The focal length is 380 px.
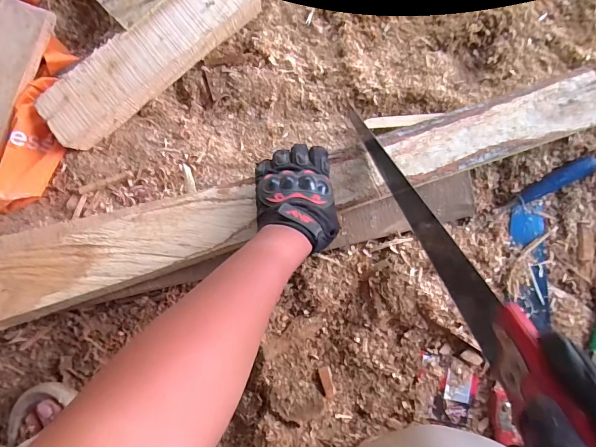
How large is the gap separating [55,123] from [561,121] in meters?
0.72

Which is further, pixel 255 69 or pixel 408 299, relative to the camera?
pixel 255 69

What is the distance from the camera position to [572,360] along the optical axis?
0.858 feet

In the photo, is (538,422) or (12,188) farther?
(12,188)

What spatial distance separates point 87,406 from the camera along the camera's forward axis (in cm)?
21.3

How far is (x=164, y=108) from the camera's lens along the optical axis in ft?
2.02

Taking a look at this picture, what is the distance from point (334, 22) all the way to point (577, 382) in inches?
23.25

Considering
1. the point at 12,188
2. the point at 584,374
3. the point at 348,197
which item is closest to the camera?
the point at 584,374

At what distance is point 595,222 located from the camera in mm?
527

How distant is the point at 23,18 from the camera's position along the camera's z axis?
59.6cm

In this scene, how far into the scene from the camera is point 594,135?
20.38 inches

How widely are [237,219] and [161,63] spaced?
28.5 centimetres

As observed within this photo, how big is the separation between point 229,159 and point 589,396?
1.694ft

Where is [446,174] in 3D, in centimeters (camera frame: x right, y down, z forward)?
(19.5, -6.4, 48.9)

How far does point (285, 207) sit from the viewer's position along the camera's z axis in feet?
1.37

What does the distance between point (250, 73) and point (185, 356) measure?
0.48 meters

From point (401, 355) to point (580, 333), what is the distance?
0.824 ft

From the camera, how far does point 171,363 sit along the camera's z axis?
24.7 centimetres

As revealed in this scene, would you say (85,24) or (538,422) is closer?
(538,422)

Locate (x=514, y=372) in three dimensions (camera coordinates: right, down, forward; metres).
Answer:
(0.176, 0.122, 0.300)

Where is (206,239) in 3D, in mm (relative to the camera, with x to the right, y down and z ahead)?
(-117, 21, 483)

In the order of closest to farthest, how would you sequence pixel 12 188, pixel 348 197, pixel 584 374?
pixel 584 374
pixel 348 197
pixel 12 188

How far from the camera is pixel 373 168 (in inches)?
19.50
